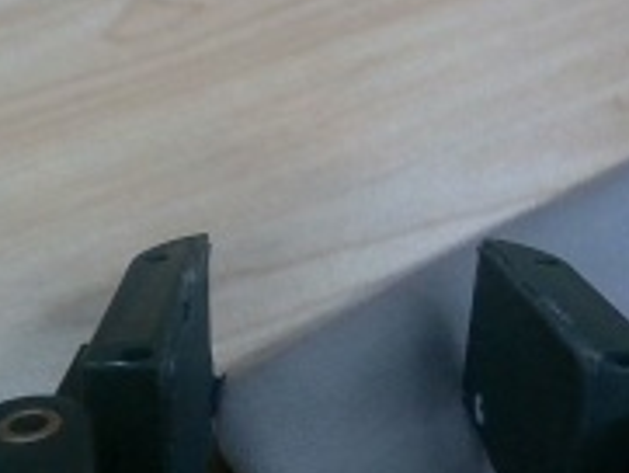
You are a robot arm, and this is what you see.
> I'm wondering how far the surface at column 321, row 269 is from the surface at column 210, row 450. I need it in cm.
4.5 centimeters
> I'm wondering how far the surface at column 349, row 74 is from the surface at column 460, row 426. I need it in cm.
8.1 centimeters
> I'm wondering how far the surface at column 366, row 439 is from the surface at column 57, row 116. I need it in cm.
8.7 centimeters
